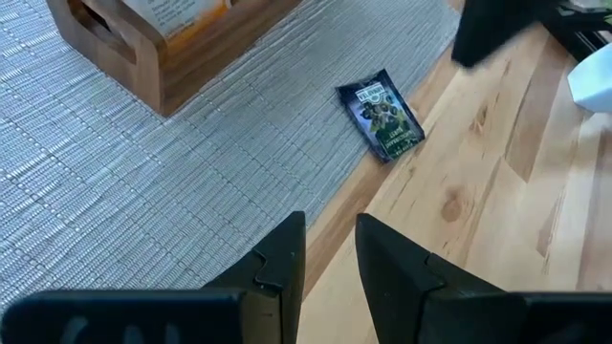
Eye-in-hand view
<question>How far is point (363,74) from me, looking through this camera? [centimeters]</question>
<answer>28.4 centimeters</answer>
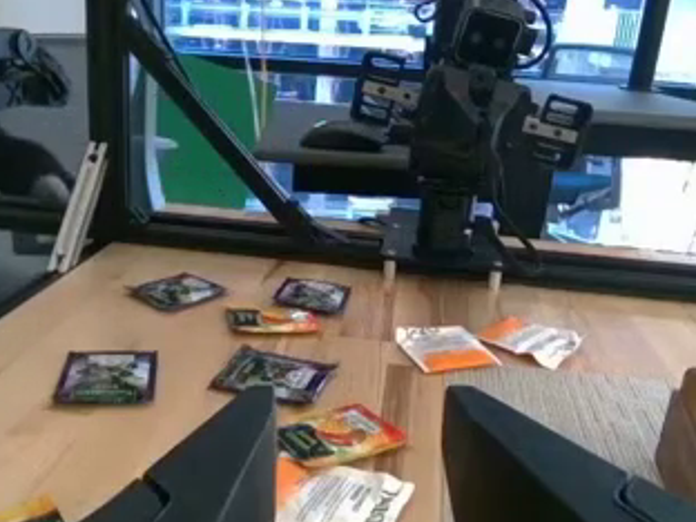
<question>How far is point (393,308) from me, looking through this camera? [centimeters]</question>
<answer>66.1 centimeters</answer>
